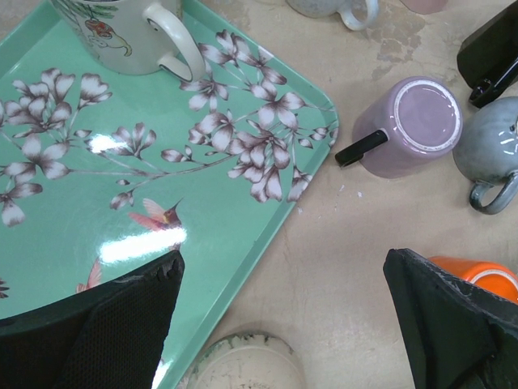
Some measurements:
Prompt: Picture-wise, does getting the mug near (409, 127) to the handle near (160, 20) require moving it down or up?
Response: up

Prompt: In terms of the image's left and right, which way does the handle go to reach the mug?
Response: right

